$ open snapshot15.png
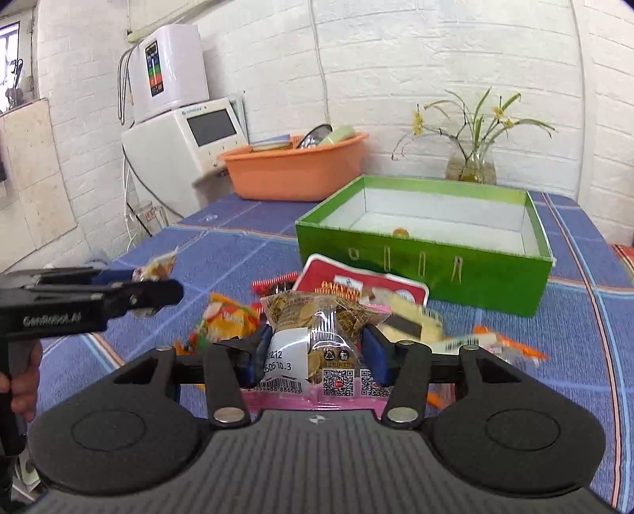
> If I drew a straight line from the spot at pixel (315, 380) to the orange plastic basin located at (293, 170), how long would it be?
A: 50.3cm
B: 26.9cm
A
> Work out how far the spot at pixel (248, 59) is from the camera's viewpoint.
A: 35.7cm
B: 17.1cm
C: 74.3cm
C
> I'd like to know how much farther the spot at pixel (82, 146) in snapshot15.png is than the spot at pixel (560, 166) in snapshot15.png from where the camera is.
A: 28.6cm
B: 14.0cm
A
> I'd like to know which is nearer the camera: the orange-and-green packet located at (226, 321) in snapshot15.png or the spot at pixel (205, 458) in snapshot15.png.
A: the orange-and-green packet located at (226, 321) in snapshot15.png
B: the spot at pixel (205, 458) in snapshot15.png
B
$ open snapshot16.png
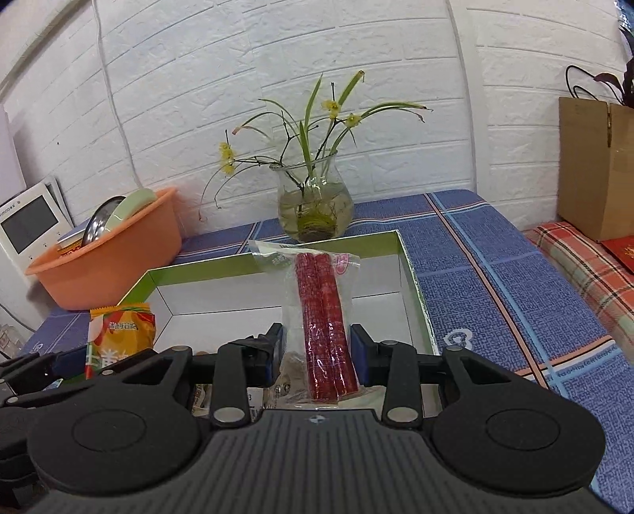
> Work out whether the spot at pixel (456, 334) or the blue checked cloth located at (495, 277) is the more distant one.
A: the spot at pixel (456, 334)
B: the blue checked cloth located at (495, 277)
B
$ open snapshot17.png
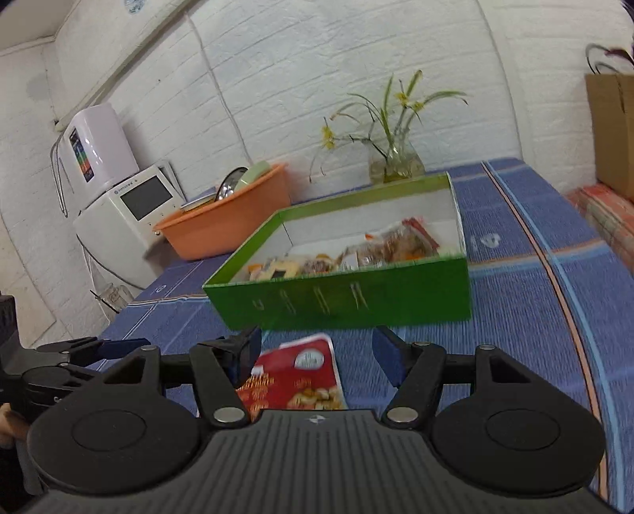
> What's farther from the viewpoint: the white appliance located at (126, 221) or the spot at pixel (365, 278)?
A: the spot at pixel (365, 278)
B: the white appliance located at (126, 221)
B
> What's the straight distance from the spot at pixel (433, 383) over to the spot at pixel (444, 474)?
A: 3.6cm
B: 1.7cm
A
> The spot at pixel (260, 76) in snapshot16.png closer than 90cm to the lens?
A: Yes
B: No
A
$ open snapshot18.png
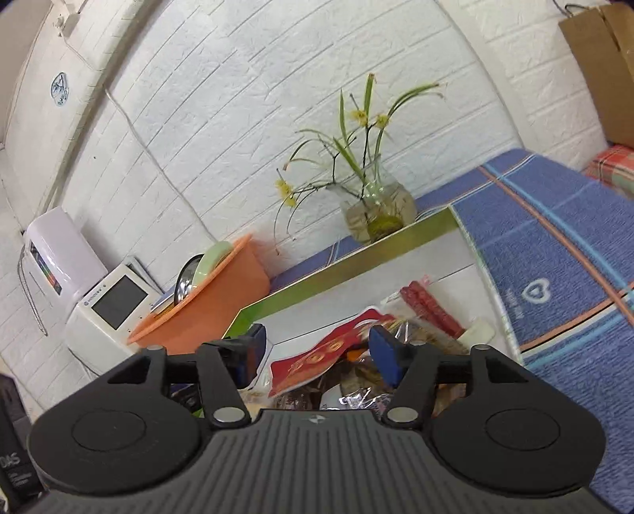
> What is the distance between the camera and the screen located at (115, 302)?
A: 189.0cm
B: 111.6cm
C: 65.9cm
C
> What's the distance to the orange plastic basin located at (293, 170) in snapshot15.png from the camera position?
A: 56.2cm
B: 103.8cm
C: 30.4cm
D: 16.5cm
A
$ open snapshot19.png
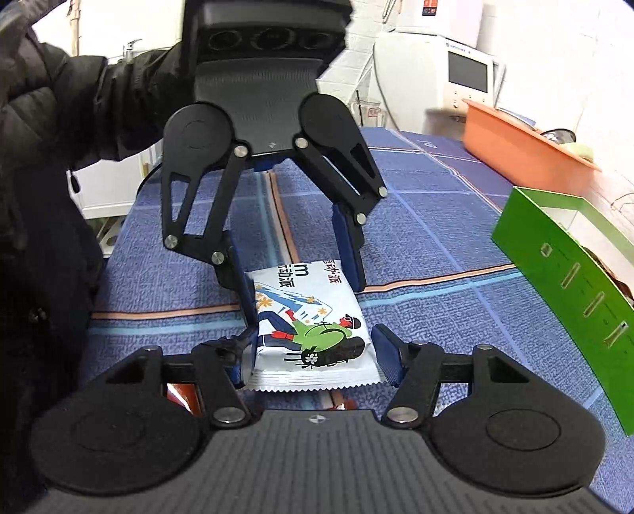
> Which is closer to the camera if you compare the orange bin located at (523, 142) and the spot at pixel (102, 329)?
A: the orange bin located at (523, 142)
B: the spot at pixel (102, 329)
B
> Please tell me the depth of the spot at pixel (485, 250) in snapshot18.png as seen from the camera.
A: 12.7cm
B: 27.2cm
B
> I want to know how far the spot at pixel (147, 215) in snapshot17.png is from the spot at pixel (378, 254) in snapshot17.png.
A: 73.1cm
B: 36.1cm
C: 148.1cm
A
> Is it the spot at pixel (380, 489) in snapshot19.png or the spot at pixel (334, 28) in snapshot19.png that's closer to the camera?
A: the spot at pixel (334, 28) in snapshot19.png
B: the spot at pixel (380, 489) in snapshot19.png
B
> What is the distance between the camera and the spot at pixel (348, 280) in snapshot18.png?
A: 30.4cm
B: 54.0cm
A
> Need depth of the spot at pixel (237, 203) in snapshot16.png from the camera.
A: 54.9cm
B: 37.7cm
A
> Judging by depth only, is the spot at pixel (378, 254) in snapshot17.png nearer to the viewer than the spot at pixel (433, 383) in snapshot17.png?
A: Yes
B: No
B
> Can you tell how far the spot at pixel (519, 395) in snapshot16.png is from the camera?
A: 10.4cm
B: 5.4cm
B
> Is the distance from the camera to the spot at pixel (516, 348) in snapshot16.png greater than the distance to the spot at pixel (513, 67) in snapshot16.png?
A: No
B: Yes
A
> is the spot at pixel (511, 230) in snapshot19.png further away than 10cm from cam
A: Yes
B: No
A
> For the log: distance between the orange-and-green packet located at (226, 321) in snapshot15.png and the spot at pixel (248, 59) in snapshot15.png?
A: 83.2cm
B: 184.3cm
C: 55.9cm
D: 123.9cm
A
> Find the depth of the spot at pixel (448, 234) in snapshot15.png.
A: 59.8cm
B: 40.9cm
B
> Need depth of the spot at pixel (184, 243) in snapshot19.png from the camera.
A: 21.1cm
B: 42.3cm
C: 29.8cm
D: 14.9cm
D
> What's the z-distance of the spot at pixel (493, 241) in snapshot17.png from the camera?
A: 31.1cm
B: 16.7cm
A
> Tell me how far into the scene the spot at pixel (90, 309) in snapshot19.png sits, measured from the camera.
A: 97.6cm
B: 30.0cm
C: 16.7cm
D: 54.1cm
C
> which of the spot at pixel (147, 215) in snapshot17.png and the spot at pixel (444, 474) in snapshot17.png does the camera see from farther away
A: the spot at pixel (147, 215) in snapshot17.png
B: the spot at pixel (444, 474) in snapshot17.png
A
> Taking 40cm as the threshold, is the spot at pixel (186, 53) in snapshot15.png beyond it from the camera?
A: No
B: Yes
B
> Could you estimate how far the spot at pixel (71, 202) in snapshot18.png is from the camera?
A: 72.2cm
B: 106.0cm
A
